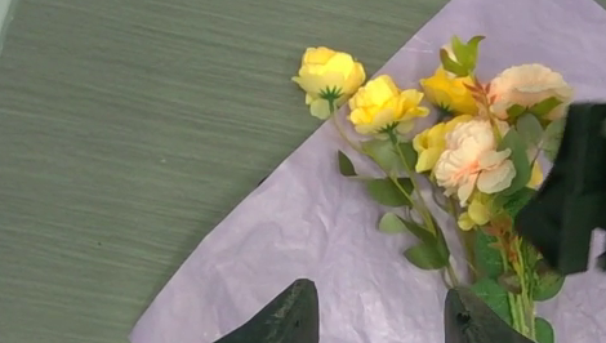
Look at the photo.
Estimate the distance from the camera to the spot at x=375, y=83.
A: 32.2 centimetres
B: 46.7 centimetres
B
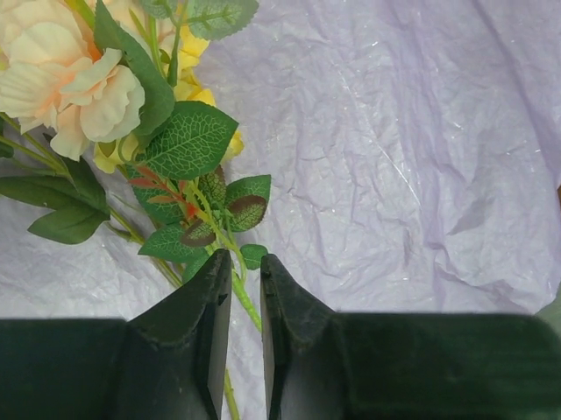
Estimate the distance from the camera to the spot at x=20, y=226.
A: 11.7 centimetres
B: 30.6 centimetres
C: 18.9 centimetres
D: 49.6 centimetres
C
